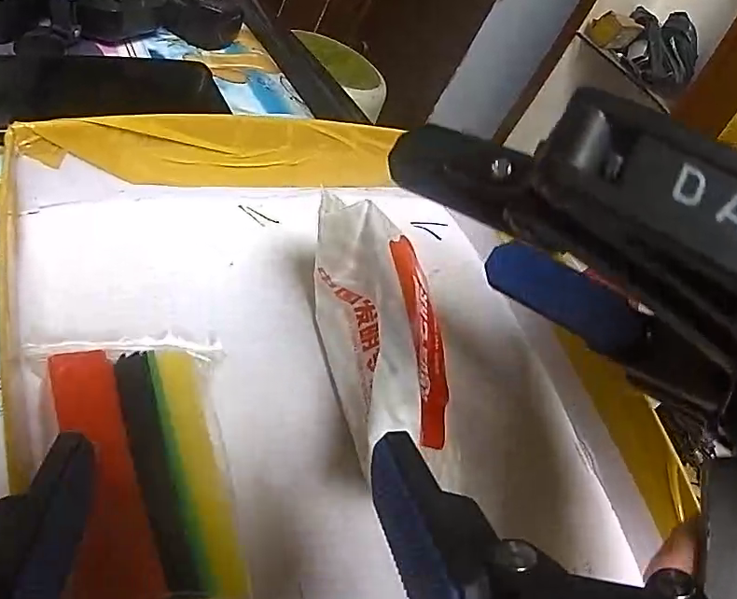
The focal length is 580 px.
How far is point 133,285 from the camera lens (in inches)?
7.98

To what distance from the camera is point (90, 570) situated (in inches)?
4.77

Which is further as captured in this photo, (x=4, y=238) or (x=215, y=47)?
(x=215, y=47)

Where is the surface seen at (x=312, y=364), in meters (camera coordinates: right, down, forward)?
(-0.021, 0.025, 0.219)

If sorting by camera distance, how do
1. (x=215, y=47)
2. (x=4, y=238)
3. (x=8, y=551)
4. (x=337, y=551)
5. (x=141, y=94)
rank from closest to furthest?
(x=8, y=551) → (x=4, y=238) → (x=337, y=551) → (x=141, y=94) → (x=215, y=47)

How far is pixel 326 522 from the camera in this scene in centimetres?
18.0

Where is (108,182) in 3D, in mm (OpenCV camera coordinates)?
(-105, -49, 215)

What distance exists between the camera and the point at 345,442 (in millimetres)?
204

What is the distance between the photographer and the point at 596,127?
8.4 centimetres

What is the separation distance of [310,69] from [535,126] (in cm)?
92.9

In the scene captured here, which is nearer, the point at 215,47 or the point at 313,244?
the point at 313,244

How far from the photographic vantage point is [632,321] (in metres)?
0.172

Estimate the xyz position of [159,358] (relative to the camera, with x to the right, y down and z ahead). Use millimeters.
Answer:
(-65, 19, 171)

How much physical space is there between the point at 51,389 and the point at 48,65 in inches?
8.09

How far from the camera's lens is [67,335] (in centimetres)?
17.7

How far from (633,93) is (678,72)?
114 mm

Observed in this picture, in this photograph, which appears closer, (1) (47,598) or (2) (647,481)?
(1) (47,598)

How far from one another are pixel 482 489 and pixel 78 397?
15.2cm

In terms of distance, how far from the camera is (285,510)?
0.177 metres

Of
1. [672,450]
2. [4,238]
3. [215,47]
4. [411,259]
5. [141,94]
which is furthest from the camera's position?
[215,47]

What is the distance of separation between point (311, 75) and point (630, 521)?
35.0cm

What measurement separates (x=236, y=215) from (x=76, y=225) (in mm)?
72

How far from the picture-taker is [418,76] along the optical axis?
1.525 m
